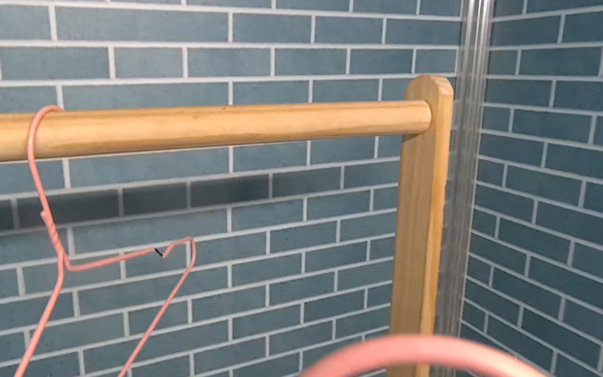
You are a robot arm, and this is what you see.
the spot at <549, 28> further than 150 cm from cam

no

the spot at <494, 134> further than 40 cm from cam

yes

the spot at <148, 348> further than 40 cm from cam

yes

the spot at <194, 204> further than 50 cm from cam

yes

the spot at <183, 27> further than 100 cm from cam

no

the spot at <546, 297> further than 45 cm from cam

yes

